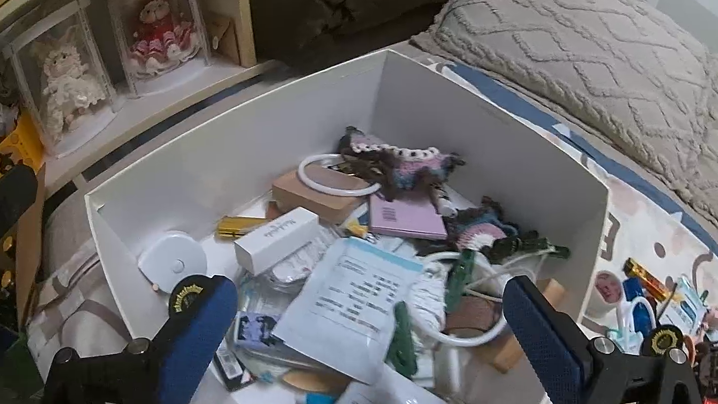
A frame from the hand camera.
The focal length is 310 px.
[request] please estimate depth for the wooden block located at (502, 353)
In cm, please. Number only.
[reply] 17.5
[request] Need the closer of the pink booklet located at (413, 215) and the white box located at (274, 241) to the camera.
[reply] white box
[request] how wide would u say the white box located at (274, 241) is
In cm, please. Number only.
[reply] 2.6
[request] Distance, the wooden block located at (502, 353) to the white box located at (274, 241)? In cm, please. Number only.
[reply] 17.0
